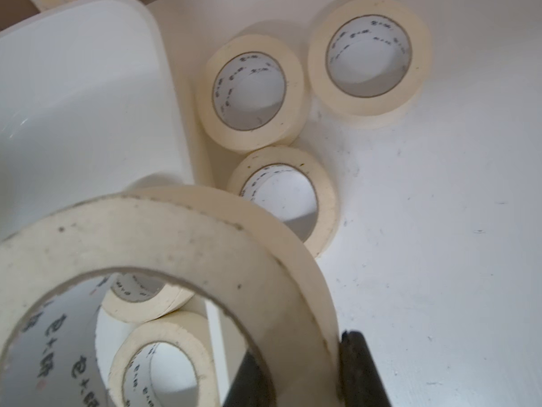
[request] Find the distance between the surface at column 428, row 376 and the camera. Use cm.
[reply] Around 27.4 centimetres
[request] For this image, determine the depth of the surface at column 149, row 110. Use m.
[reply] Around 0.375 metres
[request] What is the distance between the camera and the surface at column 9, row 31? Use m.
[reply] Around 0.324 metres
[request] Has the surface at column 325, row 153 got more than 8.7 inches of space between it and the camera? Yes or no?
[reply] Yes
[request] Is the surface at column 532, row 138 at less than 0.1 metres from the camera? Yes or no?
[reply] No
